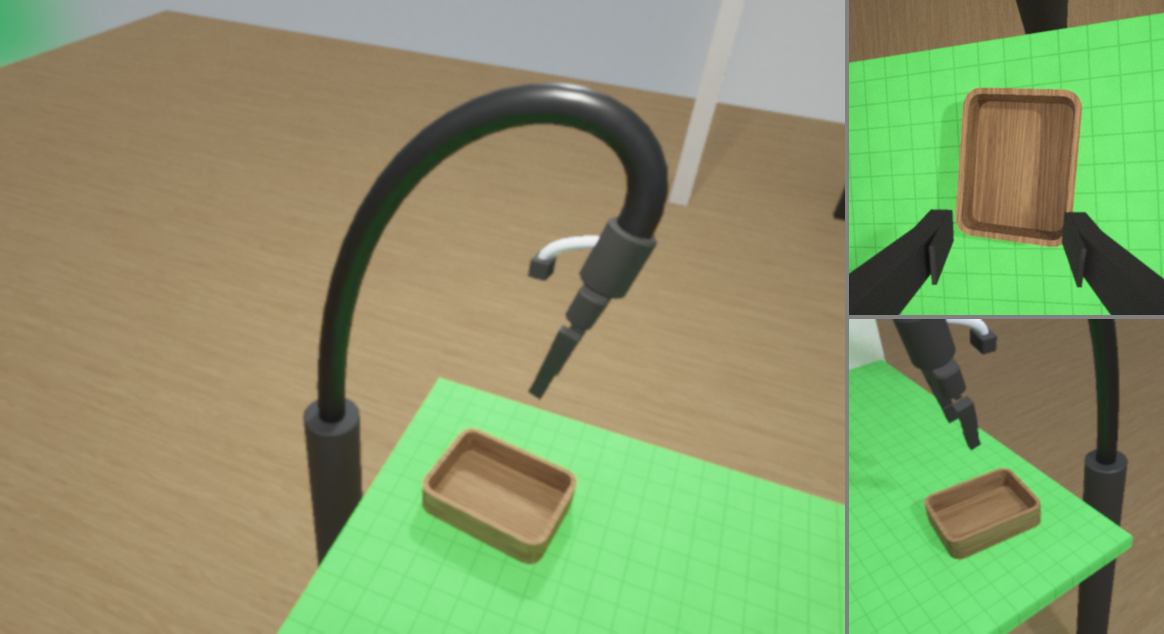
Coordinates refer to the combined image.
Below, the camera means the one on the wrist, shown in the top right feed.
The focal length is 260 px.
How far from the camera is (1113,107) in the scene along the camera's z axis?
0.34m

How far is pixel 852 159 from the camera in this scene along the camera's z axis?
1.373 feet

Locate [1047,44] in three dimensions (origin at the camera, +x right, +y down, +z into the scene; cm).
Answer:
(5.5, -15.1, 35.6)

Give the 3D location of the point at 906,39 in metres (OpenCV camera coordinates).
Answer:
(-0.520, -0.613, 1.397)

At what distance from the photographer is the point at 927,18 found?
1.37 meters

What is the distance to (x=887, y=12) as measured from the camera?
4.673 ft

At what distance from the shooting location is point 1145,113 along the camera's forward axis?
1.073 feet

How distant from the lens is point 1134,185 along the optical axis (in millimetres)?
327

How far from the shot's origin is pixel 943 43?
135.2 centimetres

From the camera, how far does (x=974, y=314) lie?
36.9 cm

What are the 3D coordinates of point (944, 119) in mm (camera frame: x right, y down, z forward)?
(-90, -56, 386)

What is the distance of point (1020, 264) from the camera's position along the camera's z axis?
0.36 metres
